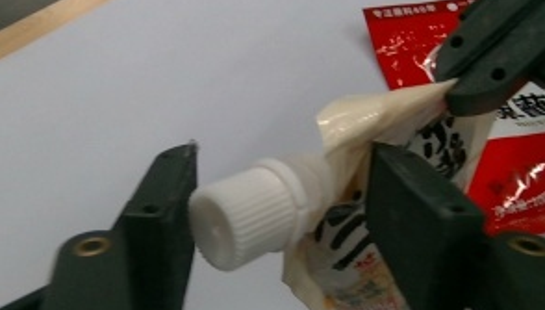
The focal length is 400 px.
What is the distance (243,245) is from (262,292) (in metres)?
0.140

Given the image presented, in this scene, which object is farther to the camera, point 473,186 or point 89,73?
point 89,73

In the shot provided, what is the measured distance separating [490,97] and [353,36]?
274mm

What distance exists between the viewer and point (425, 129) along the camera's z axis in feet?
0.390

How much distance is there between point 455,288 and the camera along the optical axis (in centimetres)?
7.4

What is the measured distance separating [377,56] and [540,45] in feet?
0.801

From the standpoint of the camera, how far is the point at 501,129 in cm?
27.6

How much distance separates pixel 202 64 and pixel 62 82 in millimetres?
123

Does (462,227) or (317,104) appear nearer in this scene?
(462,227)

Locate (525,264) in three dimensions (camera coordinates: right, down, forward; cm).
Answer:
(3.8, 1.7, 6.4)

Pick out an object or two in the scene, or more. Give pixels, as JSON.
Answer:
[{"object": "white ribbed screw cap", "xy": [251, 212]}]

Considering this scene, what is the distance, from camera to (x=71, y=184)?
26.7 centimetres

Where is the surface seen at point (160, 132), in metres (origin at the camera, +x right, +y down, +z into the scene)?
(-0.084, -0.017, 0.296)

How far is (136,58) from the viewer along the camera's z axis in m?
0.353

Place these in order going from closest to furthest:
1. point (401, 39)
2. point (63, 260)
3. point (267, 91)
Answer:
point (63, 260), point (267, 91), point (401, 39)

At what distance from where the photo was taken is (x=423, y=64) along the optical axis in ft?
1.092

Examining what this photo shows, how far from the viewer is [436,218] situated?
71 millimetres

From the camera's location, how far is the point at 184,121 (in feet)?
0.993
